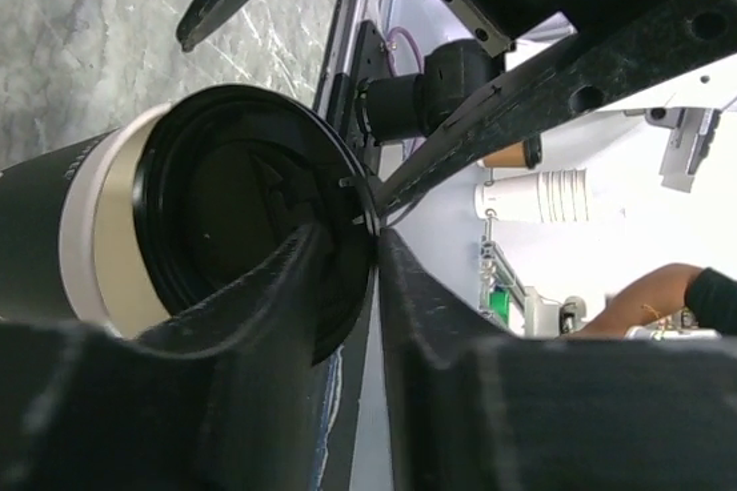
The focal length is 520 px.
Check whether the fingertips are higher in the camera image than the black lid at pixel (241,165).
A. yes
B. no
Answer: B
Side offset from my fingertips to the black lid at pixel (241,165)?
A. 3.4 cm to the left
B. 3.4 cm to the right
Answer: A
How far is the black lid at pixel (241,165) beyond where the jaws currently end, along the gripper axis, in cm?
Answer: 2.4 cm
